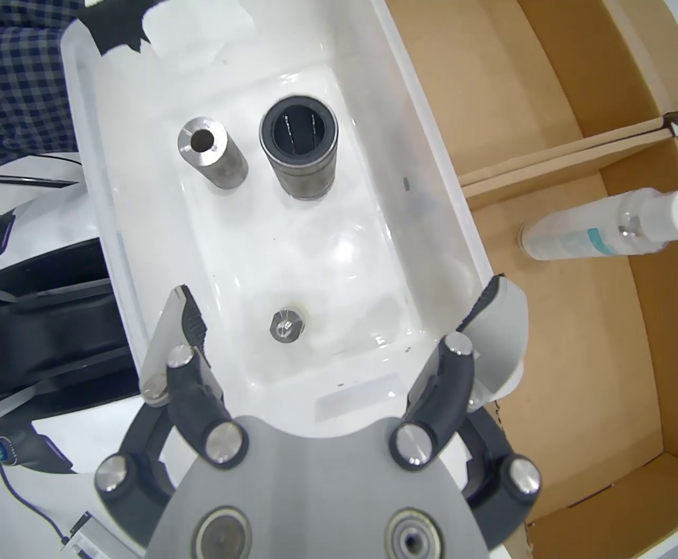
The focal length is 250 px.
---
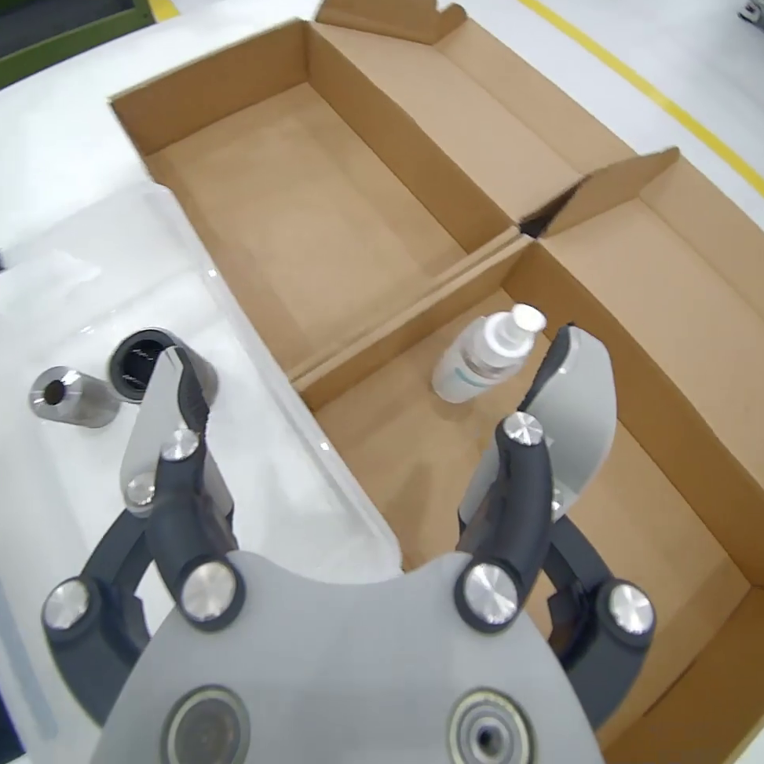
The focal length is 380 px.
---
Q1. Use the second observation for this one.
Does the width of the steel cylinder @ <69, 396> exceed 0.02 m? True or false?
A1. true

